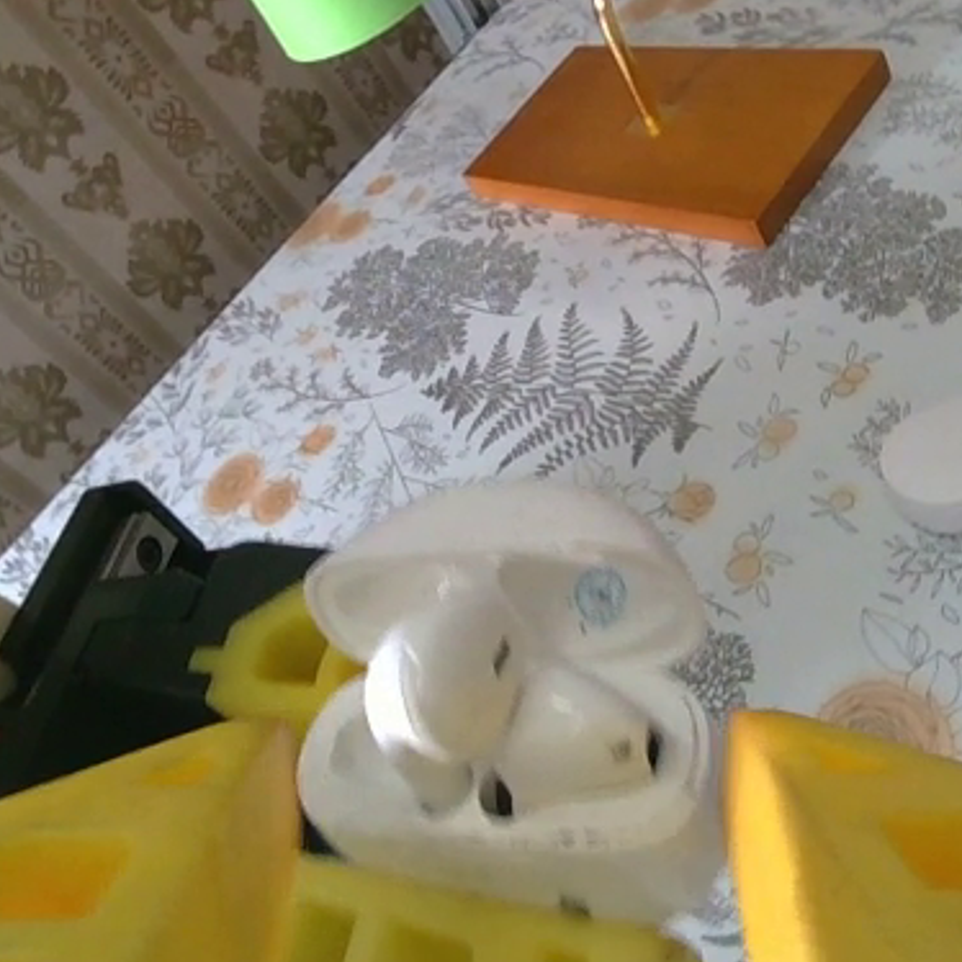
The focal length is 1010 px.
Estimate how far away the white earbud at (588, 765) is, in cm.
10.2
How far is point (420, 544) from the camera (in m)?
0.112
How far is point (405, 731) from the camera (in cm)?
10.2
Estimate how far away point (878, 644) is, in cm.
32.0
